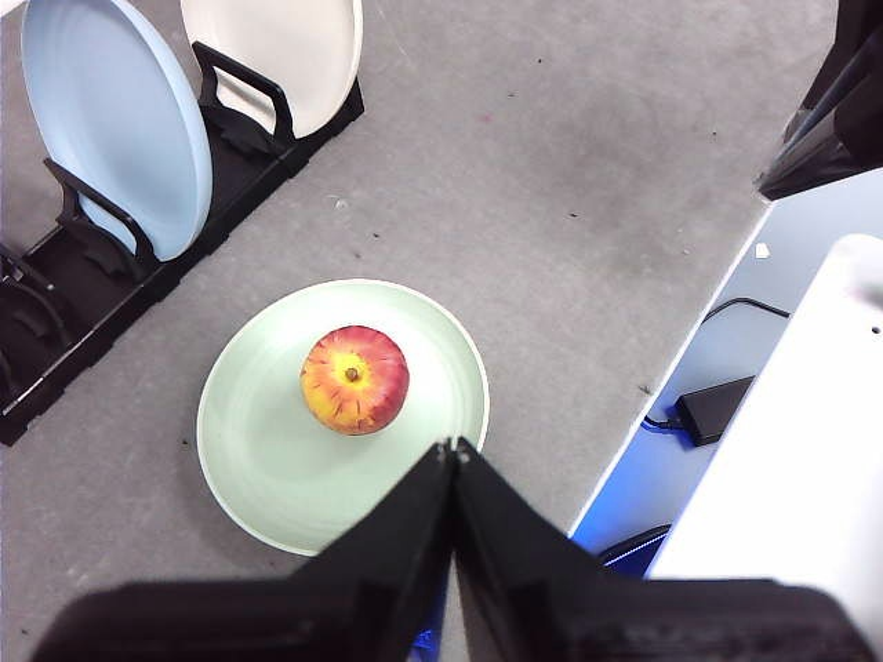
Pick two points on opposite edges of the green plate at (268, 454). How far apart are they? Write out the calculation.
Physical size ≈ 20.2 cm
Edge pixels: (207, 484), (459, 322)
Size in the image = √((459 − 207)² + (484 − 322)²) = 300 px
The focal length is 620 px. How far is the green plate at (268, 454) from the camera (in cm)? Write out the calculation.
Distance from the camera = focal length × physical size ÷ size in the image = 620 × 20.2 ÷ 300 = 41.7 cm
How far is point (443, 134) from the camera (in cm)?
58.0
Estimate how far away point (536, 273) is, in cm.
50.6
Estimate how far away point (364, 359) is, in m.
0.404
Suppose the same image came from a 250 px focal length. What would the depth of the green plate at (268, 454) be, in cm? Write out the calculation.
Distance from the camera = focal length × physical size ÷ size in the image = 250 × 20.2 ÷ 300 = 16.8 cm
